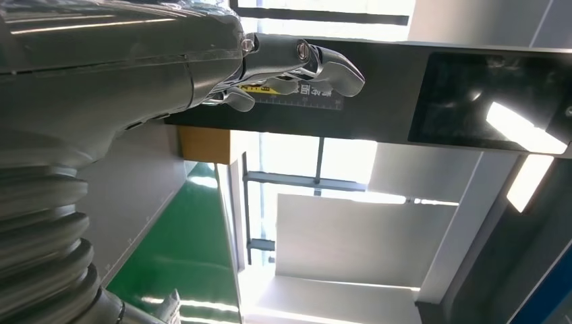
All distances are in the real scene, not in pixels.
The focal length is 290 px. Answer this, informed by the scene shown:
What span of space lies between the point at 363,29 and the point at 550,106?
186.7 cm

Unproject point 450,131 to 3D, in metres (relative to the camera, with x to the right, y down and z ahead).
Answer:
(0.235, -0.041, 0.416)

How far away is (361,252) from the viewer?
278.1 centimetres

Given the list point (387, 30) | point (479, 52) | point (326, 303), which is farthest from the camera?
point (326, 303)

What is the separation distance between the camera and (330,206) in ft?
8.595

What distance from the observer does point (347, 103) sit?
1.350 ft

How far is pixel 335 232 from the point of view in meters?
2.730

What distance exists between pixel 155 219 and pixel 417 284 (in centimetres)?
303.4

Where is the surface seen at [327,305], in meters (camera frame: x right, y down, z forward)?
(0.392, 1.396, 2.775)

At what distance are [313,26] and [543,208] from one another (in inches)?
76.37

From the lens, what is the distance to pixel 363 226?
2.650 m

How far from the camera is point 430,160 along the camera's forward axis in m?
2.196

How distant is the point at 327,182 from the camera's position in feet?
8.642

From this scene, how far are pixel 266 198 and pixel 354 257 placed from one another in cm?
103.0

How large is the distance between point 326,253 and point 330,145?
1102 millimetres

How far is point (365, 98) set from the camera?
405mm

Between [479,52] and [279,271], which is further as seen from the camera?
[279,271]

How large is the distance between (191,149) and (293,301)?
266.0cm

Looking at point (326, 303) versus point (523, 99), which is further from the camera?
point (326, 303)

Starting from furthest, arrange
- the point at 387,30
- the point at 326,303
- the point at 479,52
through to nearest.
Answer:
the point at 326,303, the point at 387,30, the point at 479,52

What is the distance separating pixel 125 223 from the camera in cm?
37.6

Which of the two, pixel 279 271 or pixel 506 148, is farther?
pixel 279 271

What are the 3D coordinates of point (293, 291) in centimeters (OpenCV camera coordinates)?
(7.1, 131.4, 288.3)
